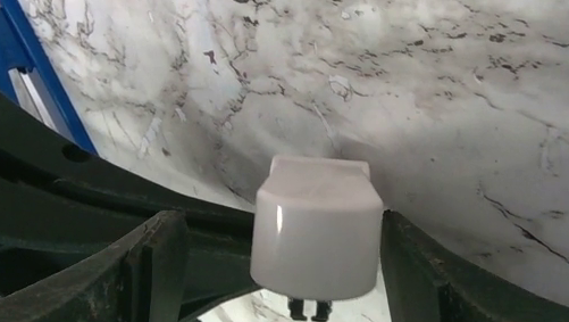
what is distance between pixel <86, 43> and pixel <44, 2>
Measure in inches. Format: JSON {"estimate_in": 1.8}
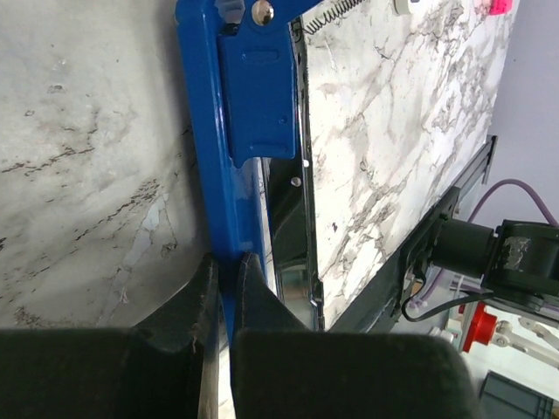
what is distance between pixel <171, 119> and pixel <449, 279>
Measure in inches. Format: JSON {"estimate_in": 23.2}
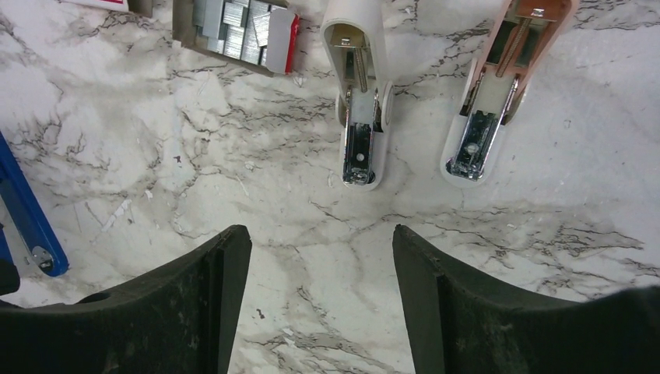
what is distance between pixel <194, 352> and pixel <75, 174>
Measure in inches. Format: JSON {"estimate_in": 11.1}
